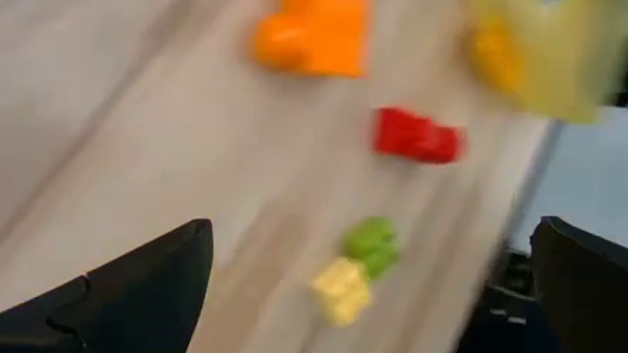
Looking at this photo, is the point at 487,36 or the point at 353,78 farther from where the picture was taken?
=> the point at 487,36
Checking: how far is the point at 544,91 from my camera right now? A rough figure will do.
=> 0.41 metres
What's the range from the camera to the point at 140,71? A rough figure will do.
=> 0.21 metres
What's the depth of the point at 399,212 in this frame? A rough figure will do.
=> 0.35 metres
